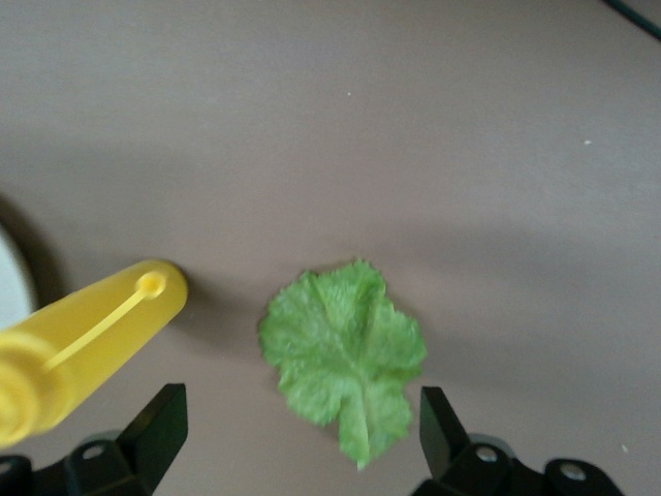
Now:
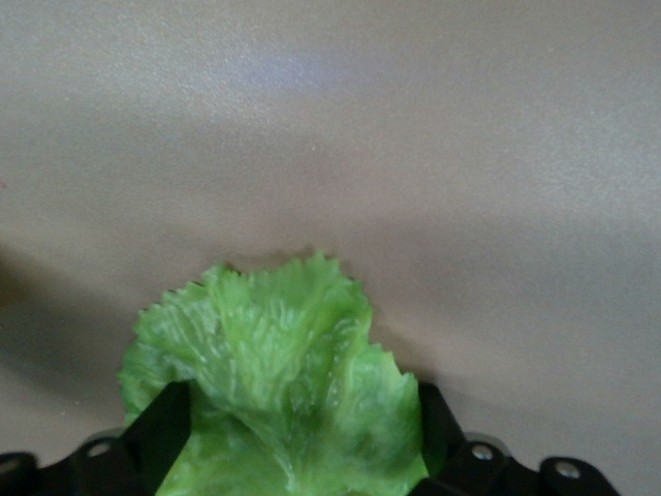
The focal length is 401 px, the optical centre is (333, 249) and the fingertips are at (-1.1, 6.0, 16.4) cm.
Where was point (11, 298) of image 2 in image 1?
[199, 300]
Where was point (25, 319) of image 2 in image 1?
[206, 310]
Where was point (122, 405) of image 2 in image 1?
[260, 348]
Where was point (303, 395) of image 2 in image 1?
[356, 323]
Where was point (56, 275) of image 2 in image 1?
[222, 288]
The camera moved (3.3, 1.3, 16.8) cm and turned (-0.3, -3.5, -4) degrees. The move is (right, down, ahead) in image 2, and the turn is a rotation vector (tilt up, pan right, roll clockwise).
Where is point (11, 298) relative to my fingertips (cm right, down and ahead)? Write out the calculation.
In image 1: (199, 300)
Lens distortion: small
With the camera's turn undone = (199, 300) rotated by (0.3, 3.5, 4) degrees = (223, 289)
Shift in x = 223 - 11 = 212 px
Pixels from centre = 223 - 333 = -110 px
Depth = (focal length * move right - pixels from centre * move ahead) / shift = (401 * 3.3 - (-110) * 16.8) / 212 = (1323.3 - (-1848)) / 212 = 3171.3 / 212 = 15.0 cm
Right of the camera ≈ -12.2 cm
Down from the camera ≈ 1.8 cm
From the fingertips = (right, down, depth) - fingertips = (-12.2, 1.8, 15.0) - (-1.1, 6.0, 16.4) = (-11.1, -4.2, -1.4) cm
Is that point where the fingertips would close? no
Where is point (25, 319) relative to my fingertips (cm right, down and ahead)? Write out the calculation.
In image 1: (206, 310)
Lens distortion: small
With the camera's turn undone = (206, 310) rotated by (0.3, 3.5, 4) degrees = (229, 299)
Shift in x = 229 - 25 = 204 px
Pixels from centre = 229 - 333 = -104 px
Depth = (focal length * move right - pixels from centre * move ahead) / shift = (401 * 3.3 - (-104) * 16.8) / 204 = (1323.3 - (-1747.2)) / 204 = 3070.5 / 204 = 15.1 cm
Right of the camera ≈ -11.8 cm
Down from the camera ≈ 2.7 cm
From the fingertips = (right, down, depth) - fingertips = (-11.8, 2.7, 15.1) - (-1.1, 6.0, 16.4) = (-10.7, -3.3, -1.3) cm
Is that point where the fingertips would close? no
